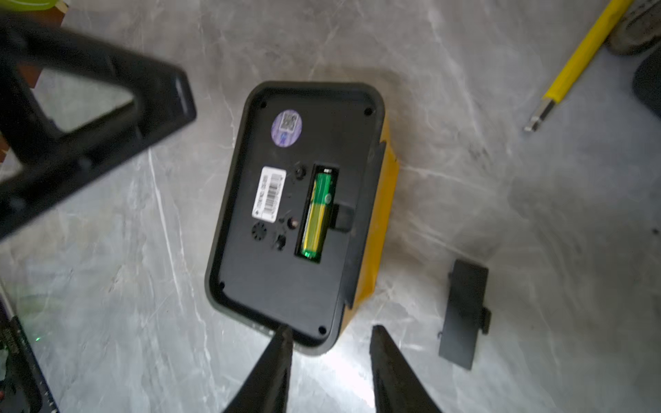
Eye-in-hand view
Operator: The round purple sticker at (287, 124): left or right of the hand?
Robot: My answer: left.
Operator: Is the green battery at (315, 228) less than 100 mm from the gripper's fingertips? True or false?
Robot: True
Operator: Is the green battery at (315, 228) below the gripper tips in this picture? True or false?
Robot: False.
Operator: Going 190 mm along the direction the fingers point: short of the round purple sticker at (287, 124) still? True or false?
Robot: False
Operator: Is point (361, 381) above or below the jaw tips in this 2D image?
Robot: Point (361, 381) appears below the jaw tips in the 2D image.
